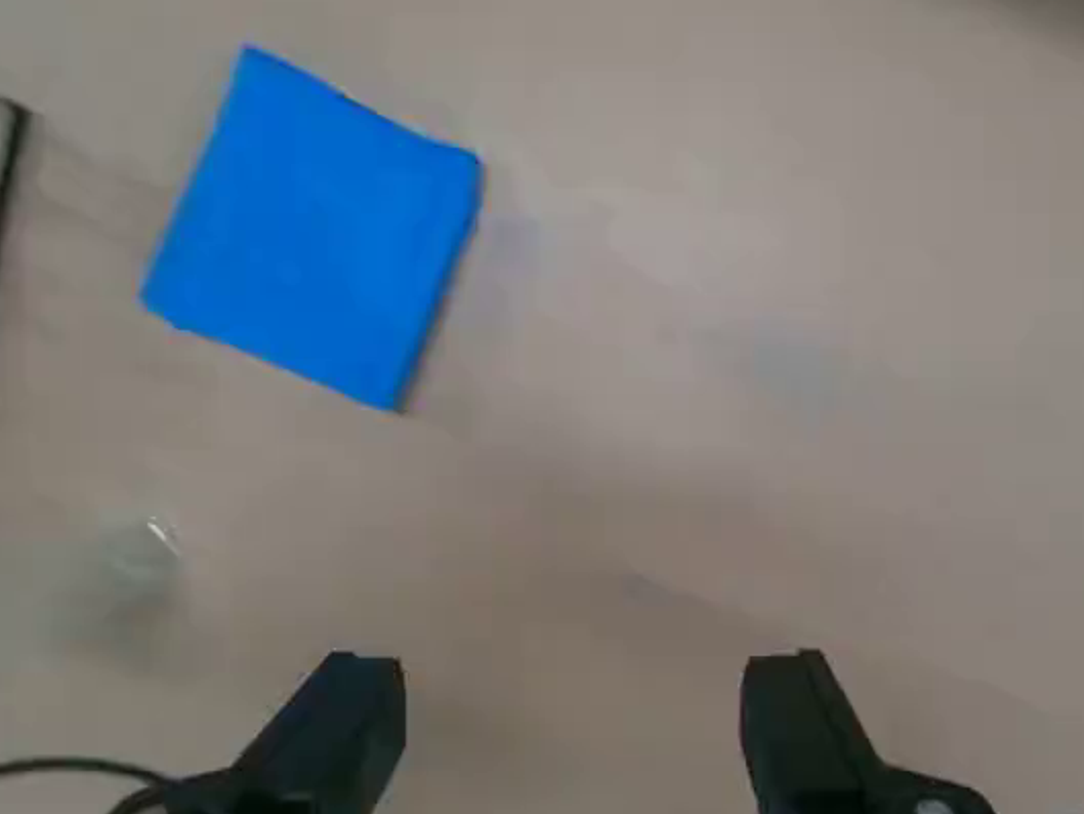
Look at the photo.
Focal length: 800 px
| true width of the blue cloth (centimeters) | 17.3 |
